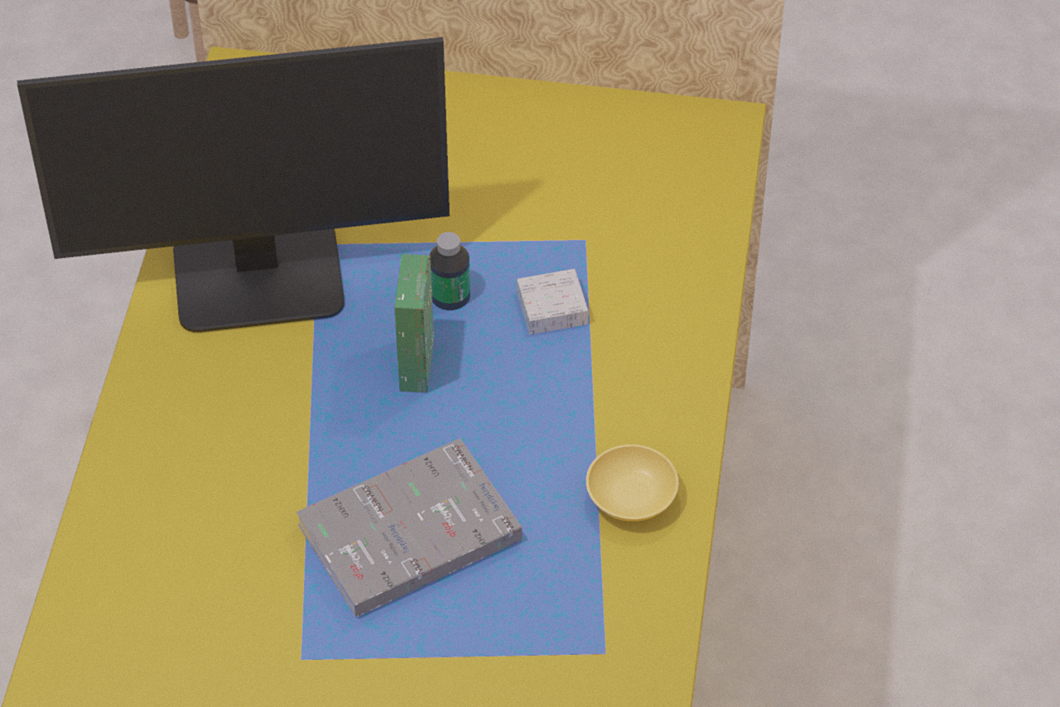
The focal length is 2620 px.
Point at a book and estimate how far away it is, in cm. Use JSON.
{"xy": [408, 526], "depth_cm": 322.0}
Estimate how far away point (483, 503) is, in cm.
324.2
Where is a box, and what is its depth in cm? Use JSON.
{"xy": [552, 301], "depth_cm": 344.5}
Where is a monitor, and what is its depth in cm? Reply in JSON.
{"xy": [243, 169], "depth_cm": 333.8}
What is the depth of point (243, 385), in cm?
339.5
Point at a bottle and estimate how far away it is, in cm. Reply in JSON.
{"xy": [450, 273], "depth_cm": 341.6}
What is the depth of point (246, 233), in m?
3.43
